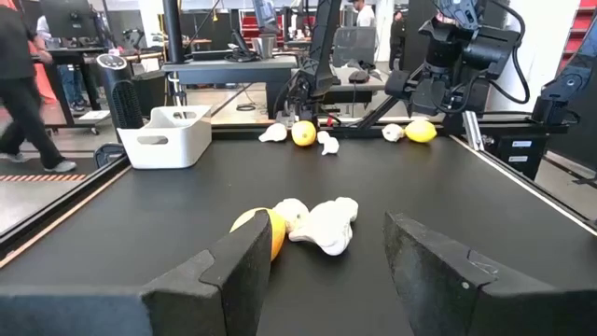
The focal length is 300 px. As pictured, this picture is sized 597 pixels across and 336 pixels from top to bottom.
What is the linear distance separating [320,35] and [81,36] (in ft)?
13.73

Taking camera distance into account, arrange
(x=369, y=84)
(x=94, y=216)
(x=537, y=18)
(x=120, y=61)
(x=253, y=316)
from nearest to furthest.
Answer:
(x=253, y=316)
(x=94, y=216)
(x=369, y=84)
(x=120, y=61)
(x=537, y=18)

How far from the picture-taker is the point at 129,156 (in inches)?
23.45

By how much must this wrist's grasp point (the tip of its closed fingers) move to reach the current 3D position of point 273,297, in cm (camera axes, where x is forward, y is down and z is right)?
(19.0, 10.5, -3.7)

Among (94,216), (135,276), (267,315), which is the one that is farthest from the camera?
(94,216)

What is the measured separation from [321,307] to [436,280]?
24.2 cm

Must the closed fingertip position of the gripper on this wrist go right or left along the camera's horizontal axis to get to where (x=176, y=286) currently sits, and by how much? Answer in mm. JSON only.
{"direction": "left", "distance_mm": 34}

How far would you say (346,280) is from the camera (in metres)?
0.32

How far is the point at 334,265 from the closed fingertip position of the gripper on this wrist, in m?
0.25

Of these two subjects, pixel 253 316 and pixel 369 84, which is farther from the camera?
pixel 369 84

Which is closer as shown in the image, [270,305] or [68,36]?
[270,305]

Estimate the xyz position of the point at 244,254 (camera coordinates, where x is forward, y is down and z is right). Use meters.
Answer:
(0.073, 0.020, -0.014)

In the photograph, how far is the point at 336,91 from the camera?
101.8 centimetres

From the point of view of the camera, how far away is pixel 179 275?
6.3 cm

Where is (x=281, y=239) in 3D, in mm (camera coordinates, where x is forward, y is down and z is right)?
(347, 78, -23)

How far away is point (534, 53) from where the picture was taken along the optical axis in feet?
10.35

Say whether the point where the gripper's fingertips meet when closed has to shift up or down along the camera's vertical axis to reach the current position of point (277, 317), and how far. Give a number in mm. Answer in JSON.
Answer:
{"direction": "down", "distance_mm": 116}

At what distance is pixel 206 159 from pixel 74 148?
3592 millimetres

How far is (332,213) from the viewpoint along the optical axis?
360 millimetres

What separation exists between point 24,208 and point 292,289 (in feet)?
9.28

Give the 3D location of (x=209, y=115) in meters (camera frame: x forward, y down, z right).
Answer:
(0.708, -0.133, -0.215)

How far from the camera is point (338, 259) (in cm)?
34.6

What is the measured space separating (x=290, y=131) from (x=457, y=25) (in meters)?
0.41

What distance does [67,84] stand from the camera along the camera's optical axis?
3.82 m

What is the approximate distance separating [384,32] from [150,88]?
3.43 m

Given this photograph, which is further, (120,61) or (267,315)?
(120,61)

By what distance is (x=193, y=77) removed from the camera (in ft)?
3.51
